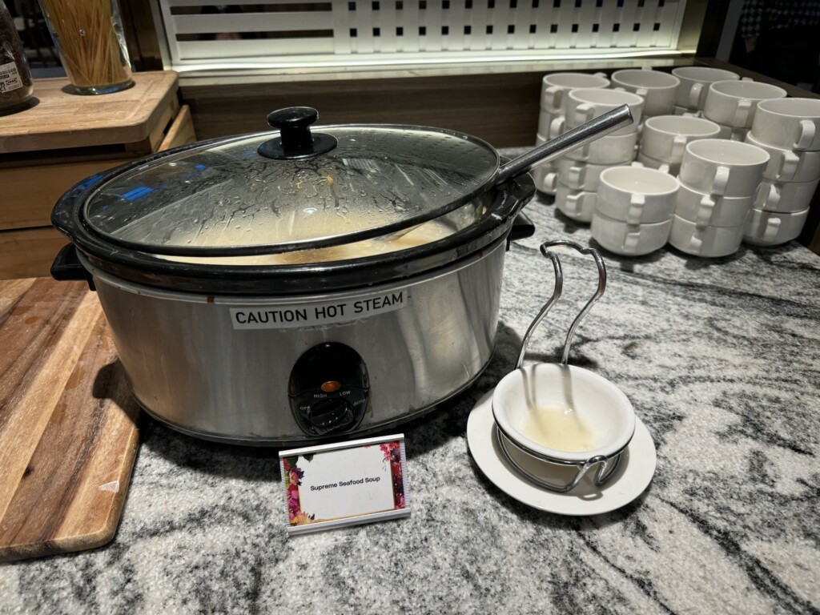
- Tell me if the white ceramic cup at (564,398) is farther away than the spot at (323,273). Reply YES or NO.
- YES.
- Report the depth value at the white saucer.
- Close to 531 mm.
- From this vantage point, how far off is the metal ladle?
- About 562 mm from the camera.
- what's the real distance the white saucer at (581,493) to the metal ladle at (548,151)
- That's roughly 264 mm.
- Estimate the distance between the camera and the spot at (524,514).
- Approximately 539 mm.
